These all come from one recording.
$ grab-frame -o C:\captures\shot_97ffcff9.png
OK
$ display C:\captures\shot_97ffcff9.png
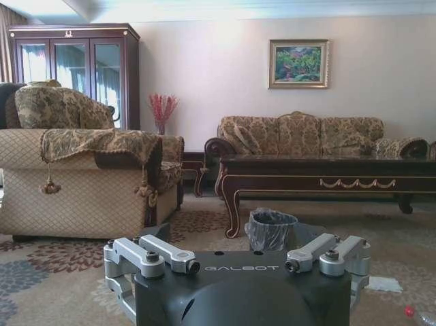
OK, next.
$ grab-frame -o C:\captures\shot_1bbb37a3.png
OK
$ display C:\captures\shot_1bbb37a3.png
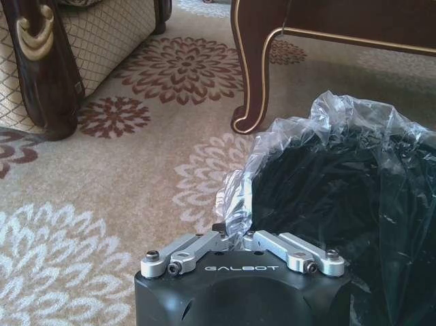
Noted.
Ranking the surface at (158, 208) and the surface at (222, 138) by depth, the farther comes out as the surface at (222, 138).
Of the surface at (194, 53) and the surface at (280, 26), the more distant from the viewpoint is the surface at (194, 53).
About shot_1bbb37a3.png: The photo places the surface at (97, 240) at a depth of 2 ft.
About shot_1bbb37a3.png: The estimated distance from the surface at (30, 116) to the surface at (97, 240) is 1 ft.
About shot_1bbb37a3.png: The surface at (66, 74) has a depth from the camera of 2 ft.
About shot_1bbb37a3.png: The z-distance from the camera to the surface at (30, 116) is 2 ft.
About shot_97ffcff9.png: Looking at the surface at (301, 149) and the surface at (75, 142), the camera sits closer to the surface at (75, 142).
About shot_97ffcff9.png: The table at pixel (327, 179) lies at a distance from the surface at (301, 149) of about 6 ft.
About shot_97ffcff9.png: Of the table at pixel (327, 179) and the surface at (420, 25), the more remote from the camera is the surface at (420, 25).
